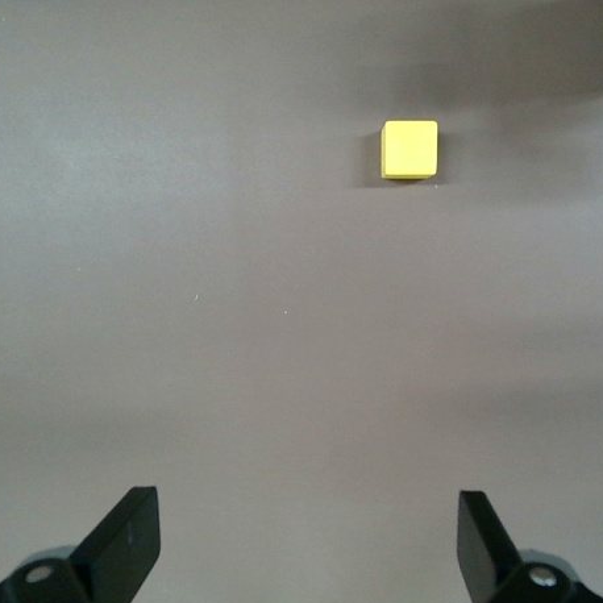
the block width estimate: 5.5 cm.
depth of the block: 47.9 cm.
